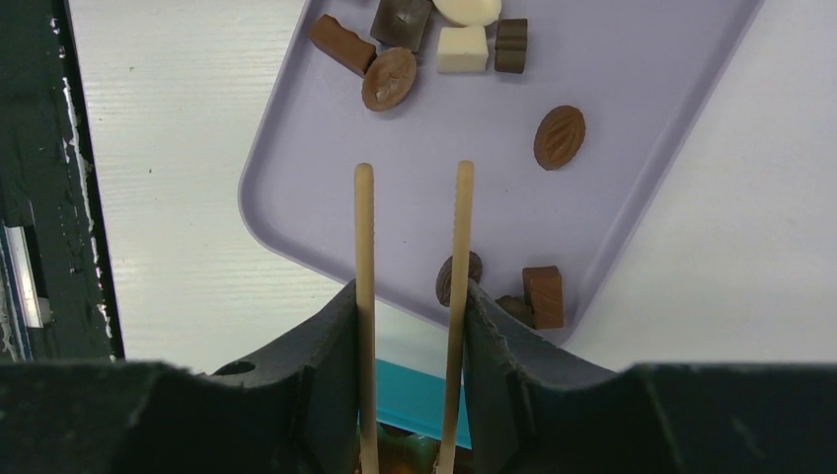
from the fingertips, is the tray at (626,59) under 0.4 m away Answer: yep
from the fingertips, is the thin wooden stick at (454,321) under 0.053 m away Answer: yep
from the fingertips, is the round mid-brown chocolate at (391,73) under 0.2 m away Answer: yep
